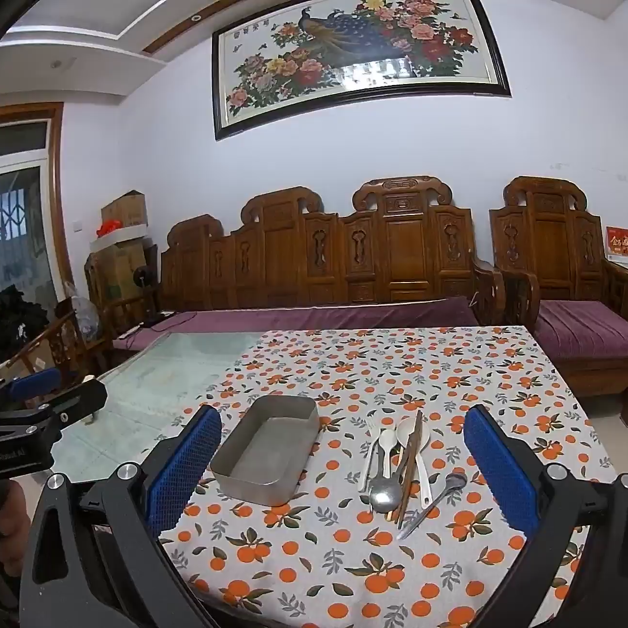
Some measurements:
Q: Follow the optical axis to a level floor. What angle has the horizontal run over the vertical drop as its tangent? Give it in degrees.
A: 72
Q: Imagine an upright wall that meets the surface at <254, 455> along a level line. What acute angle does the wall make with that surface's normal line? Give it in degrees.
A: 1
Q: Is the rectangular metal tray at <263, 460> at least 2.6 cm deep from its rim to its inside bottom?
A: yes
